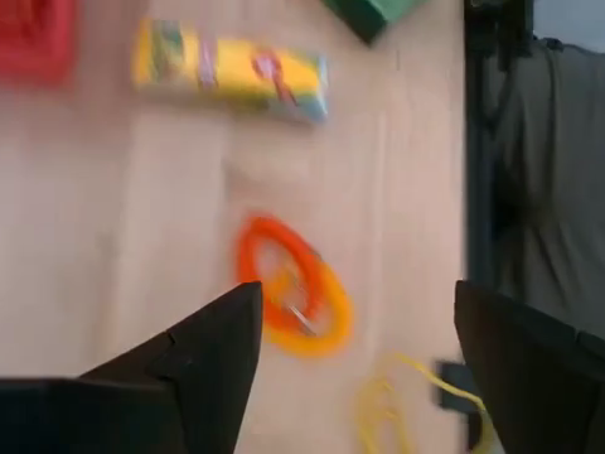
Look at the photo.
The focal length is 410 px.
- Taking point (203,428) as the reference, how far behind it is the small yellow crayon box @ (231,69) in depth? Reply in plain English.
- About 123 millimeters further away.
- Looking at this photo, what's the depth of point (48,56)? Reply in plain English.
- Estimated at 183 millimeters.
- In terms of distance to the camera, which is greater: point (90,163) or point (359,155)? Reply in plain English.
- Point (359,155) is more distant.
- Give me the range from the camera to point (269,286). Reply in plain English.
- 207 millimeters, roughly.
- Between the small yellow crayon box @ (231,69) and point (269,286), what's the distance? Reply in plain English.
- Roughly 106 millimeters.
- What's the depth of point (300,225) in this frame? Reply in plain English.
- 222 millimeters, roughly.
